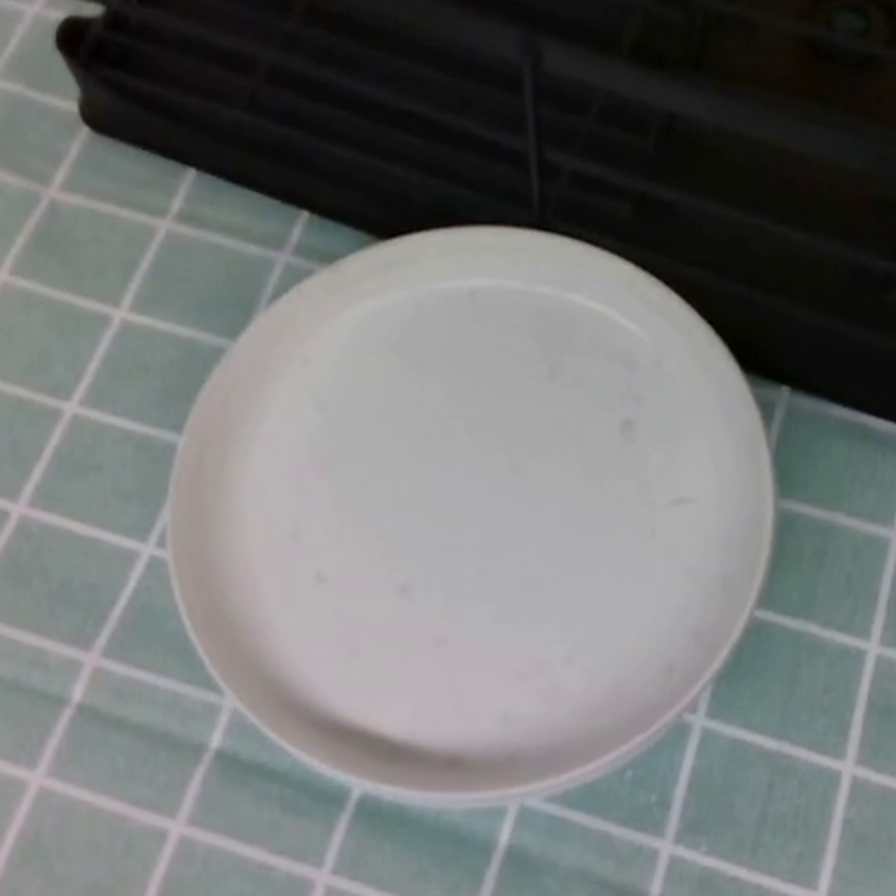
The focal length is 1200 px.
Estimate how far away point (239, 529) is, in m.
0.392
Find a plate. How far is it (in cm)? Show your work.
Location: (477, 495)
Endpoints: (282, 740), (661, 286)
Apparent size = sqrt((661 - 282)^2 + (740 - 286)^2) = 591 px
Physical size ≈ 18.8 cm
Distance from the camera = focal length * physical size / apparent size = 1200 * 18.8 / 591 = 38.2 cm
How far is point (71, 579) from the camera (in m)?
0.415
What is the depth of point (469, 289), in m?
0.420
